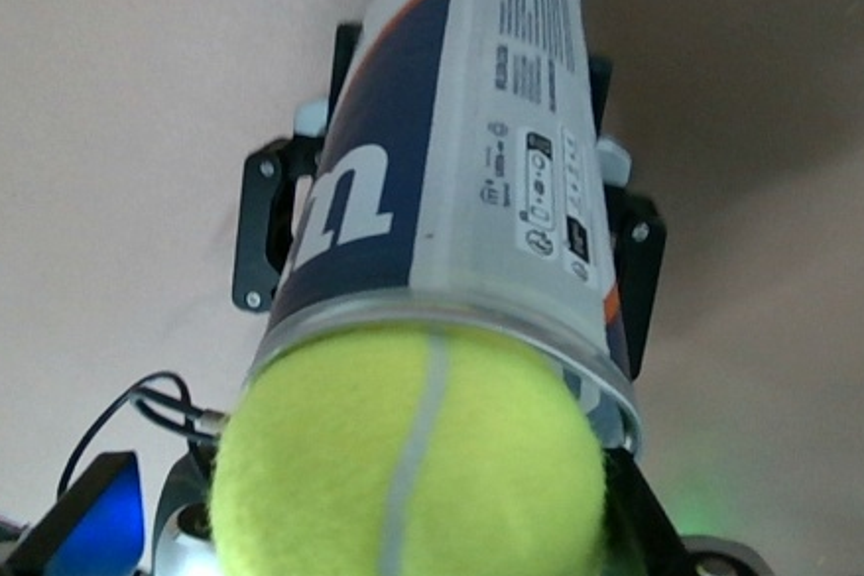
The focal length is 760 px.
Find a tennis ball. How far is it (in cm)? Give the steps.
Position in the image: (410, 476)
Opposite edges: (213, 488), (603, 488)
Size in the image = 603 - 213 = 390 px
Physical size ≈ 6.5 cm
Depth = focal length · physical size / size in the image = 760 · 6.5 / 390 = 12.7 cm
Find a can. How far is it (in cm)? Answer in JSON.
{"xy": [455, 211], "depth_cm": 15.2}
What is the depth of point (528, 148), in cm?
16.8
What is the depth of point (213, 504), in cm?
12.9
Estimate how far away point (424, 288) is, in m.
0.137
